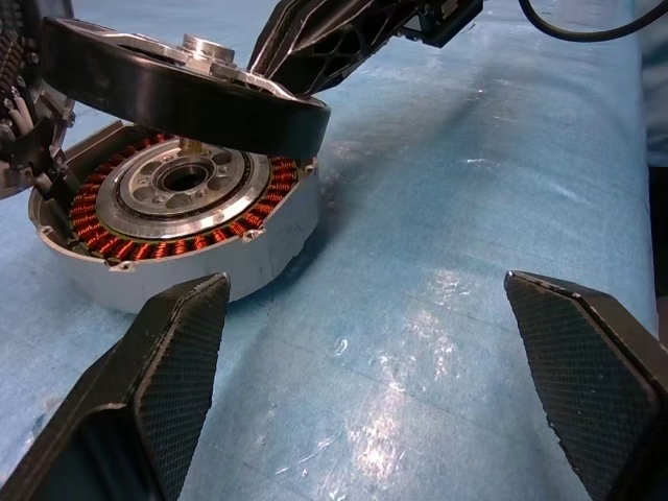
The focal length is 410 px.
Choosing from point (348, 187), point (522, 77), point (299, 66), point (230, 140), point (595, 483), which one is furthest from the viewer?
point (522, 77)

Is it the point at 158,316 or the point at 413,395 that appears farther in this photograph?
the point at 413,395

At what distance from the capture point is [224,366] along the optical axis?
0.404ft

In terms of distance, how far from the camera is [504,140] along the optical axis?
206mm

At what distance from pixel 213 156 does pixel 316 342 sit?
7.6cm

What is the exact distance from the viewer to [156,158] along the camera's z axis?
0.149 m

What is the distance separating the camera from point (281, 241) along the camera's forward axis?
4.95 inches

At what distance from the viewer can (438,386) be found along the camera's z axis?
0.385 feet

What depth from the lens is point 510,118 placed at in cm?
22.2

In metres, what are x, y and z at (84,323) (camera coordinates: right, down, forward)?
(-0.083, 0.023, 0.135)

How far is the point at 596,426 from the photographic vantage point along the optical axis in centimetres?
6.9

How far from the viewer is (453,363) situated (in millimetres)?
122

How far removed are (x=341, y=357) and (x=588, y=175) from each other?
5.67 inches

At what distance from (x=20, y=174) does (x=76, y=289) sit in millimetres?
43

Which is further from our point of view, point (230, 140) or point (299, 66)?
point (299, 66)

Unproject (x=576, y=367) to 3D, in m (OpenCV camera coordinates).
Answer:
(0.044, 0.021, 0.074)

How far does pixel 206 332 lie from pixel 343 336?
52mm

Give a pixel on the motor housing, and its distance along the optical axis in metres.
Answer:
[188, 224], 0.125 metres
